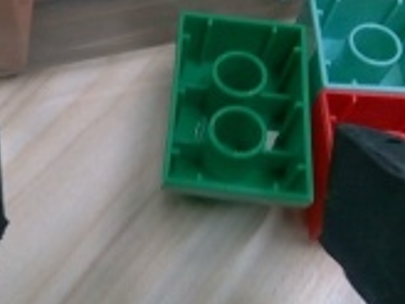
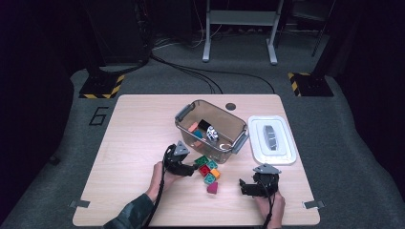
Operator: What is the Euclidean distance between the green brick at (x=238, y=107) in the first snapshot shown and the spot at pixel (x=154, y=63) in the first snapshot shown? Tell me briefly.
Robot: Roughly 4.2 centimeters.
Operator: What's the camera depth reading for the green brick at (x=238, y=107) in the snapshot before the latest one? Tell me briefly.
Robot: Maybe 12.6 centimeters.
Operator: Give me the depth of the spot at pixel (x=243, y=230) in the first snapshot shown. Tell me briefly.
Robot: Roughly 13.8 centimeters.
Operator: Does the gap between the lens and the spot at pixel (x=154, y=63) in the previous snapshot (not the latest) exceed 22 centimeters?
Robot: No
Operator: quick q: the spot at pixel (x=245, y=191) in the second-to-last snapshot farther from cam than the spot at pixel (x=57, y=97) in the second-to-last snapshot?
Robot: No
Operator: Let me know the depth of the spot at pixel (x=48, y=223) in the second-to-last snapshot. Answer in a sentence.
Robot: Its depth is about 13.1 centimeters.
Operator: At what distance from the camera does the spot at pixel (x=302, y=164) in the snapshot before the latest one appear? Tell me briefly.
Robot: 11.9 centimeters, roughly.
